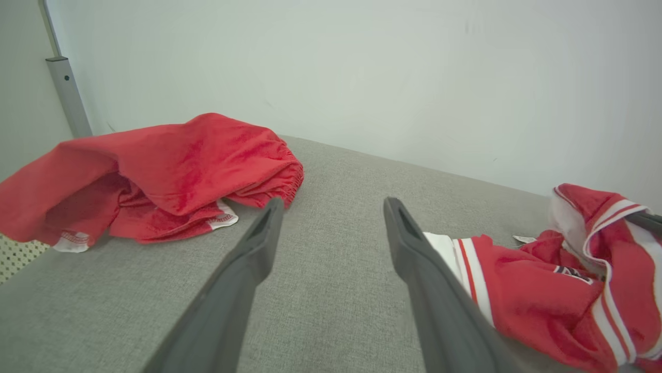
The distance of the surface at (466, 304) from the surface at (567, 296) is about 19 centimeters.
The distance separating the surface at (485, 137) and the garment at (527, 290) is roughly 47 centimeters.
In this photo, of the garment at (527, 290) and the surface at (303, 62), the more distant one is the surface at (303, 62).
